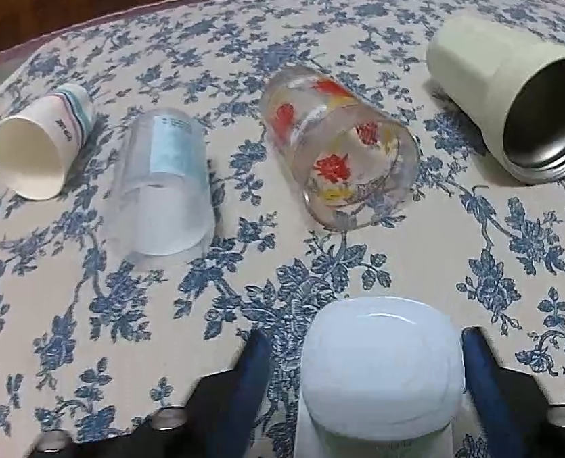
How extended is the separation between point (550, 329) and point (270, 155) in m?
0.205

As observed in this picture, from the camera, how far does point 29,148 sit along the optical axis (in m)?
0.263

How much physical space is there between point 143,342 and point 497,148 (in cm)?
22.2

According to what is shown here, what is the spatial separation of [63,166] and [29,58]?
47.7cm

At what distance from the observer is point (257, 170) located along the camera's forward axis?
0.895 feet

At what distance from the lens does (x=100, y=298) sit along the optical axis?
0.699ft

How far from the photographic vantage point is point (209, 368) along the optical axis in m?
0.179

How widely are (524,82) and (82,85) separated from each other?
1.479 ft

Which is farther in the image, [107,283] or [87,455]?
[107,283]

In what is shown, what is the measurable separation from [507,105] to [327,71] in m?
0.199

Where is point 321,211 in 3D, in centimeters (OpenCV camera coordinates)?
(2.2, -1.0, 23.6)

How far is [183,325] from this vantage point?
7.76 inches

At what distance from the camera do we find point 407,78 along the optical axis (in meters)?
0.343

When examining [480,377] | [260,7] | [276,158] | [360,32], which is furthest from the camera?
[260,7]

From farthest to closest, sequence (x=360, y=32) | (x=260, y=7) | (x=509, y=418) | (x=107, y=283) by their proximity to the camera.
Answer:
(x=260, y=7)
(x=360, y=32)
(x=107, y=283)
(x=509, y=418)

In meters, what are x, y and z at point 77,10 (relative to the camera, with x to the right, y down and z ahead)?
(-0.729, -0.714, 1.141)

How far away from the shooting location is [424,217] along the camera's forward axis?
22.5 centimetres

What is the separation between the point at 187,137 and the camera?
22.8 cm

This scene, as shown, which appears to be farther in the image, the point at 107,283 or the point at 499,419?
the point at 107,283

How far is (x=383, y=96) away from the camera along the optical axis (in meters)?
0.323

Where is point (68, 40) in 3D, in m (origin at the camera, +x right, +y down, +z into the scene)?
(-0.378, -0.309, 0.588)

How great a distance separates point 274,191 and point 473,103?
0.450 feet

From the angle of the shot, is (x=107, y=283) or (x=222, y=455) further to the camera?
(x=107, y=283)
